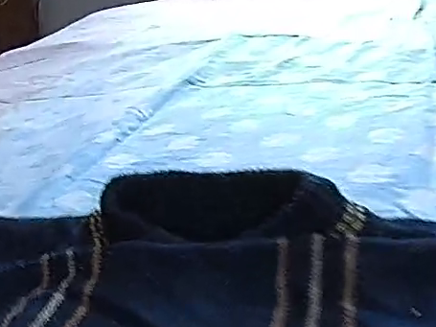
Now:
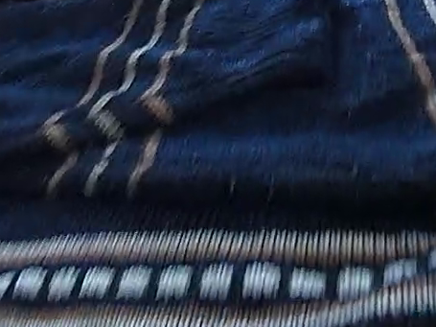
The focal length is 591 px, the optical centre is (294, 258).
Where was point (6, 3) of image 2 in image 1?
[159, 233]
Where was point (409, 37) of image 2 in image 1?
out of view
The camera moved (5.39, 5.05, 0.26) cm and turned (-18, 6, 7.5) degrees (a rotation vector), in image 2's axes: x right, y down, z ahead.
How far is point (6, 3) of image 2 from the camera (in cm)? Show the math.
Same point in image 1: (159, 233)
Lens distortion: too large to triangulate
Depth by eye ≈ 29.5 cm
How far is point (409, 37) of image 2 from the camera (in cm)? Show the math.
Same point in image 1: out of view, so can't triangulate
Depth by eye ≈ 22.0 cm
